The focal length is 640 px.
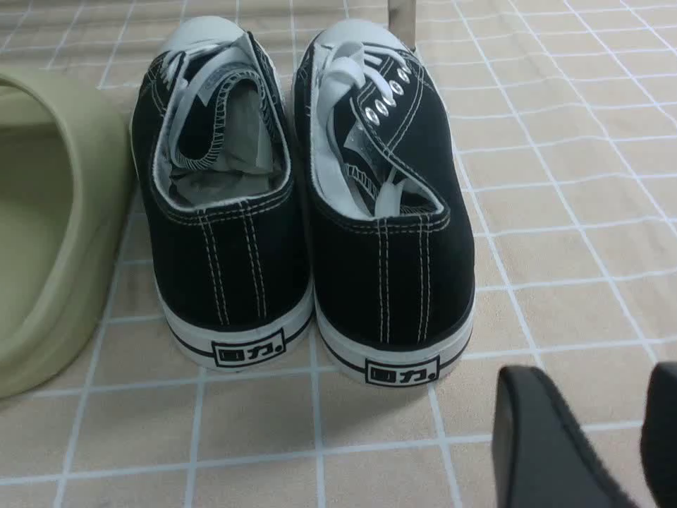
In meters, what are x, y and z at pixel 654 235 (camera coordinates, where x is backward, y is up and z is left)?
(-0.336, 0.010, -0.165)

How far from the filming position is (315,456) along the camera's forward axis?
25.0cm

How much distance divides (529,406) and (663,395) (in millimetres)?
24

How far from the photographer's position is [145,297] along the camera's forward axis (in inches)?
12.42

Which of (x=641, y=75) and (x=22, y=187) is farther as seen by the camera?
(x=641, y=75)

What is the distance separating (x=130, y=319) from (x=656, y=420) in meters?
0.251

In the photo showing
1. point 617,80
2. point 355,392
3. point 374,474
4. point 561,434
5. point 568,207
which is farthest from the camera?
point 617,80

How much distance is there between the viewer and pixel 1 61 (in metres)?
0.512

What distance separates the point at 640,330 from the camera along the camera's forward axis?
290mm

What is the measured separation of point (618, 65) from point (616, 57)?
1.3 centimetres

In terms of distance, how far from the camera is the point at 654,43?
19.39 inches

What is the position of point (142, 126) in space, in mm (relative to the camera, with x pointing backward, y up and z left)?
(-304, 60, 92)

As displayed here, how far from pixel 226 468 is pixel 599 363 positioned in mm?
164

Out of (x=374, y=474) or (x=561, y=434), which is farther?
(x=374, y=474)

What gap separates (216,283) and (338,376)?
0.069 meters

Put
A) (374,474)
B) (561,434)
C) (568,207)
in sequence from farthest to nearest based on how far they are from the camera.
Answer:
(568,207)
(374,474)
(561,434)

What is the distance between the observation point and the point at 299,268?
0.269 m

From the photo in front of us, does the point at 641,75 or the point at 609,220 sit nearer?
the point at 609,220

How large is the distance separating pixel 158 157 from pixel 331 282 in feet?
0.325

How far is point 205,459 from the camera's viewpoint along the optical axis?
0.822 ft

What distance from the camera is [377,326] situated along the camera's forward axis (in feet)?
0.811

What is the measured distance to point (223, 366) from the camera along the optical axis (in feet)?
0.906

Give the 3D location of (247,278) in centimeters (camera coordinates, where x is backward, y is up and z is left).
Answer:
(-24.9, -0.9, 3.6)
